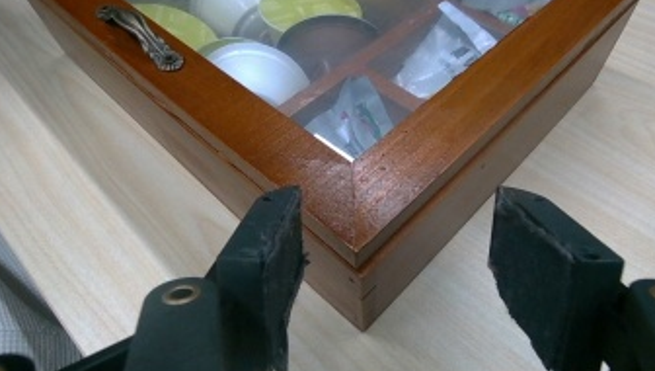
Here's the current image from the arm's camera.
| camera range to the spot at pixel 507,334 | 154 millimeters |
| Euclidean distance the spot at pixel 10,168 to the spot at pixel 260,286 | 215 millimeters |
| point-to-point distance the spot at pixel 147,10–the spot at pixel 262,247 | 189 millimeters |
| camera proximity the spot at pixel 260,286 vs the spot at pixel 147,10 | The spot at pixel 260,286 |
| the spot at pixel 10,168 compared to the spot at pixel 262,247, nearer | The spot at pixel 262,247 |
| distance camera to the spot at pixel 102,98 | 251 millimeters |
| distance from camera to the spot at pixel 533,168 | 199 millimeters |
